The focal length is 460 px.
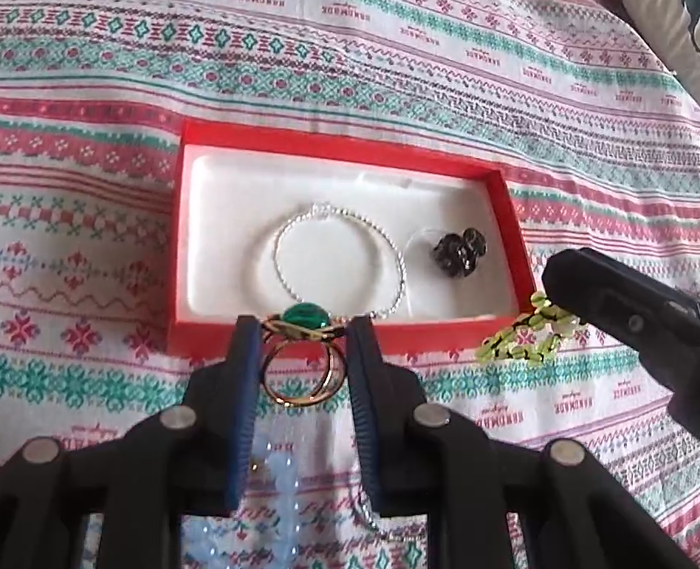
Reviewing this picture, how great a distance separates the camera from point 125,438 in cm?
7.3

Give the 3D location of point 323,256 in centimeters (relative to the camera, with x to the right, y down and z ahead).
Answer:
(-1.2, -1.3, 20.9)

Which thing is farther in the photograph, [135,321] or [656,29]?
[656,29]

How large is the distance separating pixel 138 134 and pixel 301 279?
4.73 inches

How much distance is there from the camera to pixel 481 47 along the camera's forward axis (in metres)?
0.38

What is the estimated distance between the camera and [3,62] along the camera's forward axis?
18.6 cm

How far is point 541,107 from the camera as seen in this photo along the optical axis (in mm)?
394

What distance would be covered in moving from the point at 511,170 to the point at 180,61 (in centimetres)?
24.7

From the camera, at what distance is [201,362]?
0.21m

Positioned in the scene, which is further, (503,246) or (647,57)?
(647,57)

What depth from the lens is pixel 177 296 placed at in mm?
158

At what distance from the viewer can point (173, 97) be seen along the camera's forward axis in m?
0.23

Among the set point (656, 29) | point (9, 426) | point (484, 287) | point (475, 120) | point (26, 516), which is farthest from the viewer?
point (656, 29)

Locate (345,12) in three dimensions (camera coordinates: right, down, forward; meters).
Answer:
(0.000, -0.212, 0.312)

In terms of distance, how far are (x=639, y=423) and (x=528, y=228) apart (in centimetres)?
18.8

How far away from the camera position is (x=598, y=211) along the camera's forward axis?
0.36 m

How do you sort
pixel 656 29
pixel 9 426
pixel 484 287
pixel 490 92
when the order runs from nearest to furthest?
1. pixel 9 426
2. pixel 484 287
3. pixel 490 92
4. pixel 656 29

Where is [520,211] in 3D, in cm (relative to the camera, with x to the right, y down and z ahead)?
(12.9, -5.1, 32.2)

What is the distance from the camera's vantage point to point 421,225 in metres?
0.24

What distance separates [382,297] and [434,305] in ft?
0.10

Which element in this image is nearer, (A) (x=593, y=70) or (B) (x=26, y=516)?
(B) (x=26, y=516)

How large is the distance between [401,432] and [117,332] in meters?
0.15

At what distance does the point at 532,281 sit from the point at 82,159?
0.796 ft
